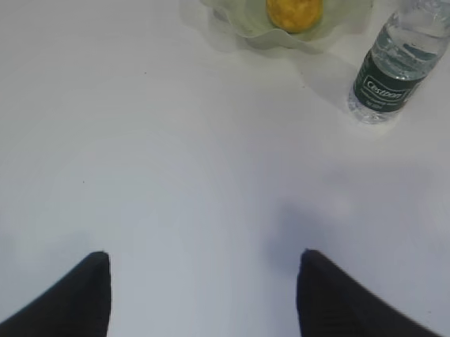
Find the left/right offset of the bottle relative to the tips of the gripper. Answer in inches. Number only. Positive means right.
Answer: 7.2
Is the bottle higher or lower than the gripper's aim point in the wrist camera, and by what distance in inches? Number only. Count up as positive.
Answer: 2.2
Estimate how much forward motion is left before the fingertips draw even with the bottle. Answer in inches. Number only.
Answer: 10.4
